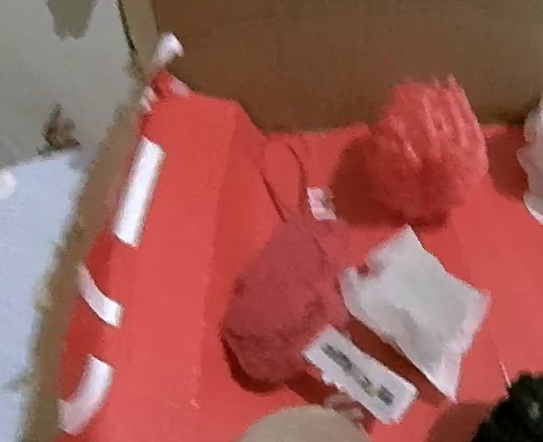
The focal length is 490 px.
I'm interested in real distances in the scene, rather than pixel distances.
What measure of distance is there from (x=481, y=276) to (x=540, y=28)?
0.154 m

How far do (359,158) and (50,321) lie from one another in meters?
0.184

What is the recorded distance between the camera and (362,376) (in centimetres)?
14.4

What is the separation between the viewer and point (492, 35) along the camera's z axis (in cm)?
23.7

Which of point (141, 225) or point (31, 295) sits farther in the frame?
point (31, 295)

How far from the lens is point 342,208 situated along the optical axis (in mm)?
234

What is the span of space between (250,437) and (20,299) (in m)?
0.154

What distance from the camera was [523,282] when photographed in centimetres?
18.5

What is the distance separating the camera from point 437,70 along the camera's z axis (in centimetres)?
25.6

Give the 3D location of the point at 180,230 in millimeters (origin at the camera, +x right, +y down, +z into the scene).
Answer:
(-38, 3, 202)

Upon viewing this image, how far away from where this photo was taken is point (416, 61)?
0.834ft

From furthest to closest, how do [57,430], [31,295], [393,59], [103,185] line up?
[393,59] > [31,295] > [103,185] > [57,430]

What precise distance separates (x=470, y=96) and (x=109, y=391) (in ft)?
0.800

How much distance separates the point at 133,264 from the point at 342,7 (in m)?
0.161

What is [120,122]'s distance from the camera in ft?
0.644

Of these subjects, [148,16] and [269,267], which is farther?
[148,16]

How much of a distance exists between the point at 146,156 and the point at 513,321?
17.4cm

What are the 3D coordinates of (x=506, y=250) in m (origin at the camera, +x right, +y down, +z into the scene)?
(0.105, 0.010, 0.200)

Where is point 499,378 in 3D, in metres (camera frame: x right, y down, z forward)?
(0.083, 0.056, 0.155)

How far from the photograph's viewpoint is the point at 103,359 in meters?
0.154

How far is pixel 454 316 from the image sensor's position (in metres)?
0.162

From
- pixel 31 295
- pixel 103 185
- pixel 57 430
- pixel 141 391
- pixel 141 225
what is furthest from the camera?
pixel 31 295

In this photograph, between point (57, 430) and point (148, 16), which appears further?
point (148, 16)
